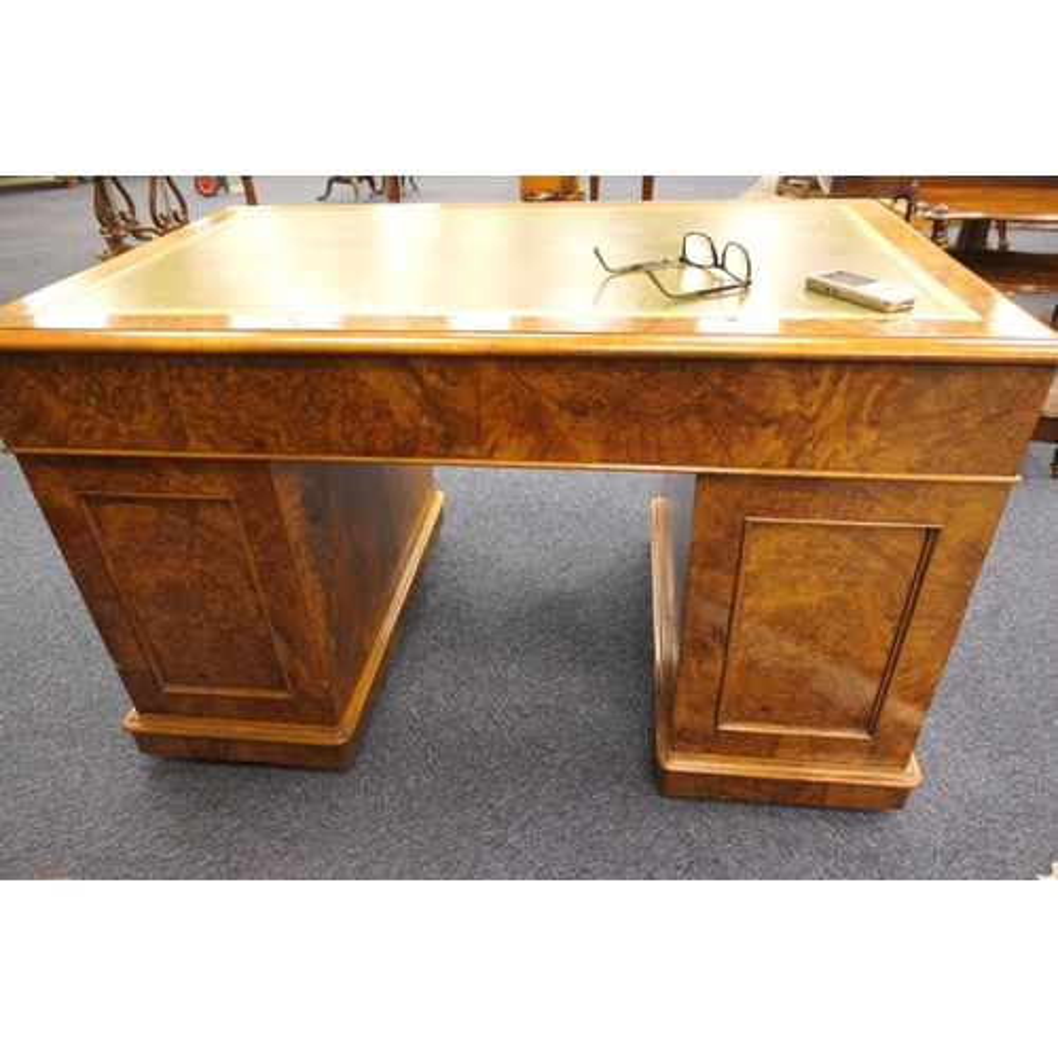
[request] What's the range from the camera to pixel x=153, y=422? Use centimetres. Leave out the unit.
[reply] 149.3
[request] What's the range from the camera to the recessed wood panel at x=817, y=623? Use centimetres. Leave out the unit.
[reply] 158.8
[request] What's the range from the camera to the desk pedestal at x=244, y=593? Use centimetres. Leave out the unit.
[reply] 167.8
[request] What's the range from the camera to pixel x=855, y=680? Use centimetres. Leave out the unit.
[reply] 163.4
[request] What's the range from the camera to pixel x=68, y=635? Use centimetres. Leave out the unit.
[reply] 219.9
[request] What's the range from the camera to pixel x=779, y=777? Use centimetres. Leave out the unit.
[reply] 172.5
